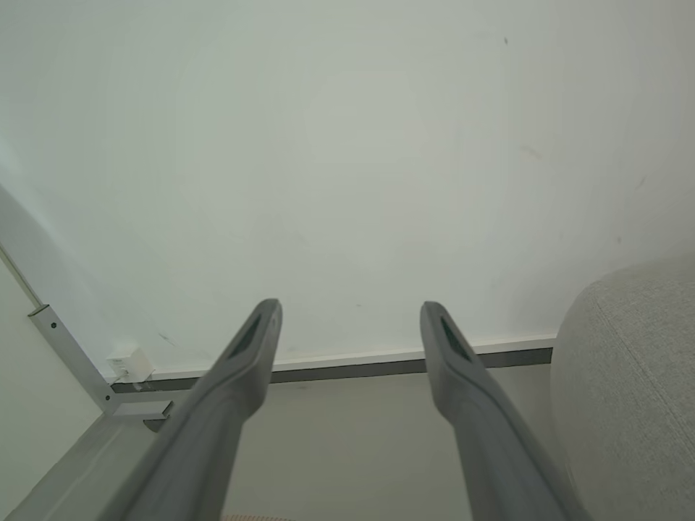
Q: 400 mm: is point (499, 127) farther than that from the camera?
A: Yes
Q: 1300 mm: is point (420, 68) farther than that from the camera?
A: No
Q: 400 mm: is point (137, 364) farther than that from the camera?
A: Yes
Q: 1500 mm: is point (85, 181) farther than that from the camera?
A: No
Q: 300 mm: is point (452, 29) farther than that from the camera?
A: Yes
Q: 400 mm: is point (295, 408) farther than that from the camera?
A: Yes
